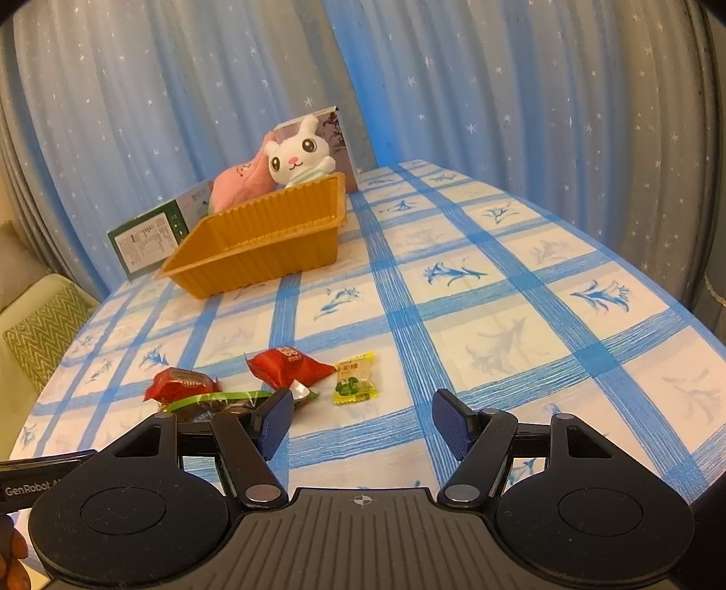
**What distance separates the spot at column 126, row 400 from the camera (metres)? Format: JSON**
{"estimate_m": 0.30}

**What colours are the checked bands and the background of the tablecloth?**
Blue bands on white

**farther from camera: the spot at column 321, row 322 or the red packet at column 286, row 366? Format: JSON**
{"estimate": "spot at column 321, row 322"}

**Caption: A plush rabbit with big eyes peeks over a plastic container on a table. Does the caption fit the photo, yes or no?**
Yes

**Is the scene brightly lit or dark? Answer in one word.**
Bright

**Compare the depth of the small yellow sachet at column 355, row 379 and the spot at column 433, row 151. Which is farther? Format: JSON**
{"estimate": "spot at column 433, row 151"}

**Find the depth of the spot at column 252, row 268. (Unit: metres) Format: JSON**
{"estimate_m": 0.42}

